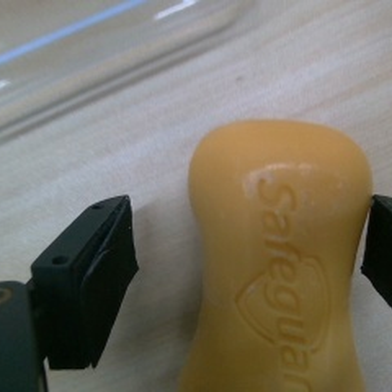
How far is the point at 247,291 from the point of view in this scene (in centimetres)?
7.6

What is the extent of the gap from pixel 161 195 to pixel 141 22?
0.193 ft

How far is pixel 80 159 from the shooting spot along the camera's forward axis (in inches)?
4.67

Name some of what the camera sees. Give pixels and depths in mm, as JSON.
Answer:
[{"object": "soap", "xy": [278, 252], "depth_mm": 75}]

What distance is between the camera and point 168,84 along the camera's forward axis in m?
0.120

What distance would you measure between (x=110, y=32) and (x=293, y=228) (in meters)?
0.091

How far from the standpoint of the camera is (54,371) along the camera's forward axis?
4.00 inches

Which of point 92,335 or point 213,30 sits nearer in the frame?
point 92,335

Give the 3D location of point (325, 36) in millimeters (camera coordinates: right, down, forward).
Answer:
(46, -56, 121)

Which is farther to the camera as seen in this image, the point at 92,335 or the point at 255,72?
the point at 255,72

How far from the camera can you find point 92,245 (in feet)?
0.241

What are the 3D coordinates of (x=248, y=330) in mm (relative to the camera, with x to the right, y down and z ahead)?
(11, 29, 75)

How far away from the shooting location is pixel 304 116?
12.0cm

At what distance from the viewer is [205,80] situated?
12.0 cm

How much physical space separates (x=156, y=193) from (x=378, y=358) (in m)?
0.094

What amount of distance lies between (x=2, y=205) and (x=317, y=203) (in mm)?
98

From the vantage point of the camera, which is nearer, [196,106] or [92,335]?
[92,335]

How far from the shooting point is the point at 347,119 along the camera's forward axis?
120mm
